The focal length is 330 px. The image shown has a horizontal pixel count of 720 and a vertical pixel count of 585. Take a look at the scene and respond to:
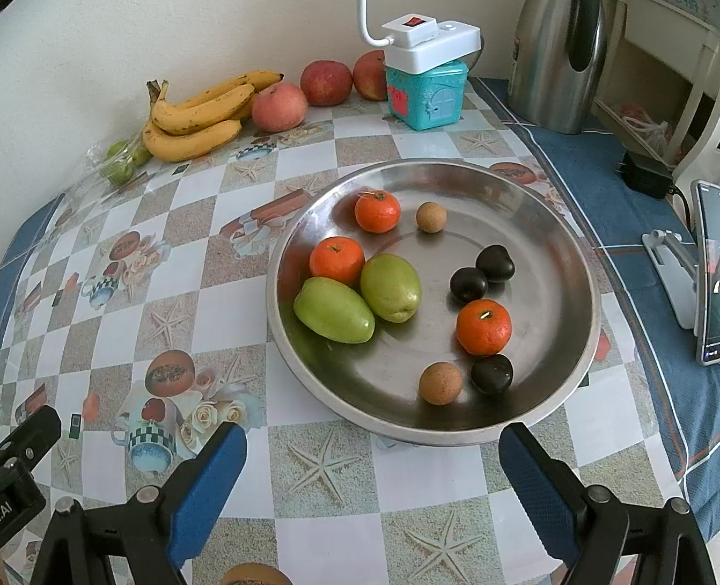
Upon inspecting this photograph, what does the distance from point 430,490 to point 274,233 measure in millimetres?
235

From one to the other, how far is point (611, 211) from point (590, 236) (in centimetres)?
6.3

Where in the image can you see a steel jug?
(560, 52)

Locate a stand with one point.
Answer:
[671, 274]

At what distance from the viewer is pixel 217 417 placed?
19.9 cm

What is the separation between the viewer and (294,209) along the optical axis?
0.295 metres

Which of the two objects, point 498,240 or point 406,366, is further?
point 498,240

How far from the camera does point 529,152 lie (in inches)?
12.45

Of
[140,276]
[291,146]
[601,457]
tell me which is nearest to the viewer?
[601,457]

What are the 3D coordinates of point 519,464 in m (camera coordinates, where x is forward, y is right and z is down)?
(0.083, 0.050, 0.052)

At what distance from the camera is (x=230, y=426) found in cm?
9.7

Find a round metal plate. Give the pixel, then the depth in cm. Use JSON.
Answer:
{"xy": [533, 224], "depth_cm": 23.8}

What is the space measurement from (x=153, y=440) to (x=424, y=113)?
40.7 centimetres

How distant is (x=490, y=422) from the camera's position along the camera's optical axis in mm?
156

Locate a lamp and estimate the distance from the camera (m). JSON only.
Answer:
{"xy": [428, 95], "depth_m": 0.309}

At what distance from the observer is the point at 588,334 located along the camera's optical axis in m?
0.170

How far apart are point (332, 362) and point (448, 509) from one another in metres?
0.116

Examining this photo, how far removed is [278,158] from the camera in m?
0.345

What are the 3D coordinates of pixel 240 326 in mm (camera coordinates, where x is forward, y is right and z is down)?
(237, -91, 24)

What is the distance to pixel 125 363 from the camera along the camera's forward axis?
0.759ft

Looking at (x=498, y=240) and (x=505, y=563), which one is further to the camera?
(x=498, y=240)
